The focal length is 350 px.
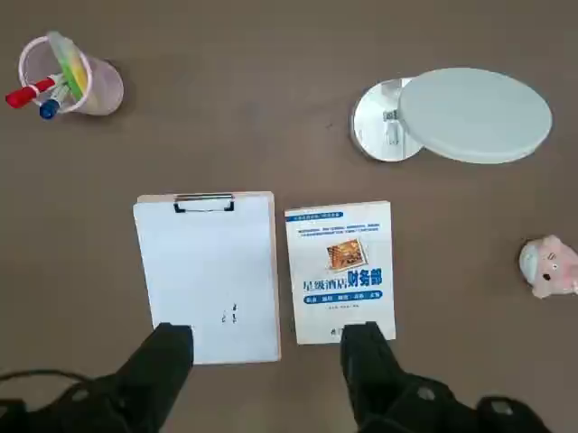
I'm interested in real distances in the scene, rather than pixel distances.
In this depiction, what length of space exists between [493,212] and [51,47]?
2.270ft

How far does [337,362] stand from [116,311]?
40.2cm

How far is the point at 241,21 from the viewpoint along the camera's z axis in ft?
1.682

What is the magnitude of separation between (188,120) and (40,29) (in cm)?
24.9

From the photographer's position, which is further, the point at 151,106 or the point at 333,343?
the point at 333,343

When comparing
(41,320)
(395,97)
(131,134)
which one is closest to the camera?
(395,97)

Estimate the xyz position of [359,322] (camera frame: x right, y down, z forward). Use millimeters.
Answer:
(117, 177, 602)

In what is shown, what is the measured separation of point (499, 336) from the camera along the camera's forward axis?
627 millimetres

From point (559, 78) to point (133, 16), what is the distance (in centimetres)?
65.2

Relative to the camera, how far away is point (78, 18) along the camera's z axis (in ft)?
1.675

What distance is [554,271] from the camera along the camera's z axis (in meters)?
0.523

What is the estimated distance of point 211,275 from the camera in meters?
0.589

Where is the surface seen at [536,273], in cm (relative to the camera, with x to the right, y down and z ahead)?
(38.4, 8.4, 54.4)

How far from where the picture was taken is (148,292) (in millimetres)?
599

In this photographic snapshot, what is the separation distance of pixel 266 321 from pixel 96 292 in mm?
300

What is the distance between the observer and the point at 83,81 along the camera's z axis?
45.6 cm

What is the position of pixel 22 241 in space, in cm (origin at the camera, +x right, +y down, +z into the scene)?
(-45.3, 3.5, 58.1)

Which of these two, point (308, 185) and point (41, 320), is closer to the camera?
point (308, 185)

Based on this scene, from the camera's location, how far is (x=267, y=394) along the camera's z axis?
25.46 inches

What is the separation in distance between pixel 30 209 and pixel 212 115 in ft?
1.123

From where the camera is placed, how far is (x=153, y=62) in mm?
524

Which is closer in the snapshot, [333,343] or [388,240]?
[388,240]

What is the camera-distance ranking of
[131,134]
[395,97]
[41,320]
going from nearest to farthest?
[395,97]
[131,134]
[41,320]
